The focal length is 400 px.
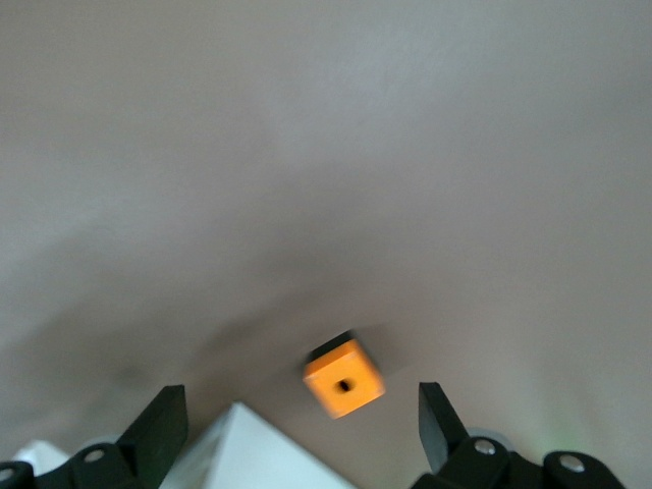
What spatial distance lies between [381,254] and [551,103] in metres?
0.278

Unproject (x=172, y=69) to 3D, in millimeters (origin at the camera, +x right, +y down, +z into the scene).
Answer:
(-189, -214, 474)

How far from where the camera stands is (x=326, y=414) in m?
0.612

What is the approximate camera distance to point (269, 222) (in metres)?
0.527

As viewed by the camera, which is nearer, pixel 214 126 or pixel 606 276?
pixel 214 126

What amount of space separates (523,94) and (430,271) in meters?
0.248

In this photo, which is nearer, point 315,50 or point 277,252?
point 315,50

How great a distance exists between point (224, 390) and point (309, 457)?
0.173 metres

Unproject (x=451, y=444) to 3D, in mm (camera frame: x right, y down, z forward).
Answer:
(35, 57, 113)

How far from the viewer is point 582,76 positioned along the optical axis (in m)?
0.465

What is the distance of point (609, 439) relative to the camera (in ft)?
2.013

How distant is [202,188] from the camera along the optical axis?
0.516 metres

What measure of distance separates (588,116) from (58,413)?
0.875 m

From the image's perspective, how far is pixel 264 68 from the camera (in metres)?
0.472

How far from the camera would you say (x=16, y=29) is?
18.29 inches

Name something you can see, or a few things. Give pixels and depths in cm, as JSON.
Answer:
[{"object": "orange cube box", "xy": [344, 378], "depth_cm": 52.9}]

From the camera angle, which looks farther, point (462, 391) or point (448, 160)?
point (462, 391)

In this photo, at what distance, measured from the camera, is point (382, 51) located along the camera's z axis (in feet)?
1.519
